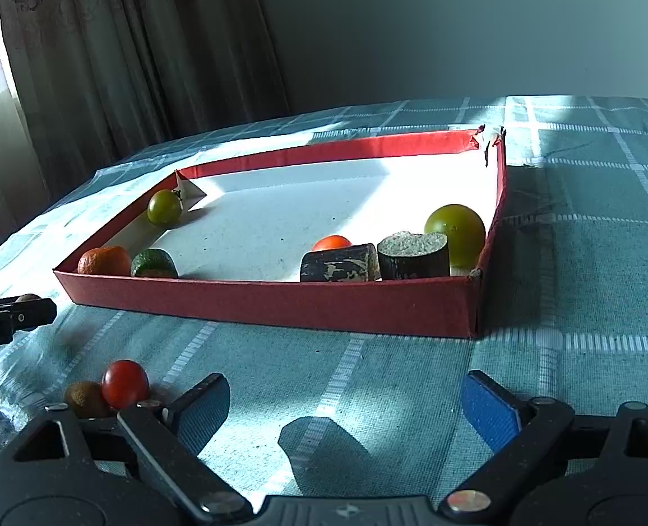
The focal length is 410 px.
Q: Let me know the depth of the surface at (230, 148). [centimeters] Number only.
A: 56.3
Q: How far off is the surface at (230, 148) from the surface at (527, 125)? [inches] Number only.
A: 15.2
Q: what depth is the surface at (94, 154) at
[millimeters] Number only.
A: 984
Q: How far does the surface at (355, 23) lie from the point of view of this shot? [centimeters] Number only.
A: 109.8
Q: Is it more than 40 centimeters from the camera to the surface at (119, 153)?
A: yes
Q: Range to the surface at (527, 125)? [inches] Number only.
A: 15.7
